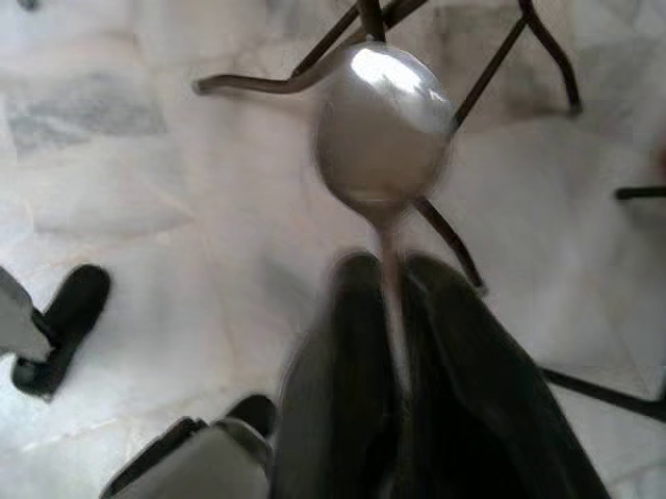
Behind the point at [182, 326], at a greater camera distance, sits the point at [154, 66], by 0.142 meters.
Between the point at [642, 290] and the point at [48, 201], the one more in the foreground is the point at [48, 201].
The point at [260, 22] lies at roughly 0.858 meters from the camera.
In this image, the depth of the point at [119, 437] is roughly 0.595 meters.
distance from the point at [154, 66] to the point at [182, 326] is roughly 0.506 meters
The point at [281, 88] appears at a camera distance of 0.615 meters.
